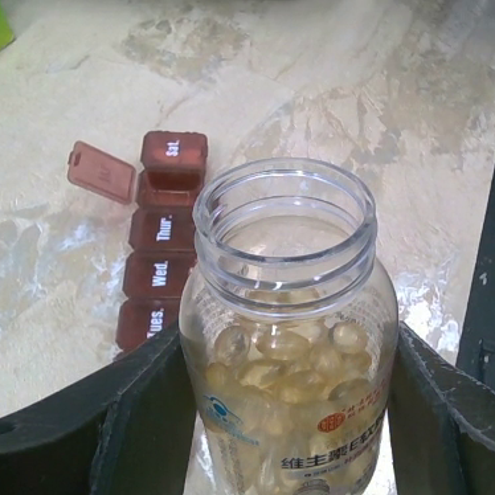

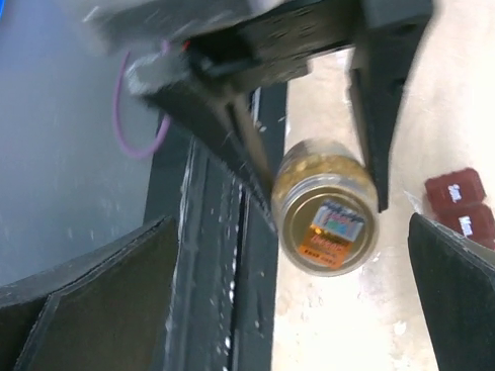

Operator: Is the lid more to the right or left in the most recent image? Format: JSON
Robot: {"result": "right"}
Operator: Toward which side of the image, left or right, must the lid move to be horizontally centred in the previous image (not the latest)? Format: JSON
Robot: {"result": "right"}
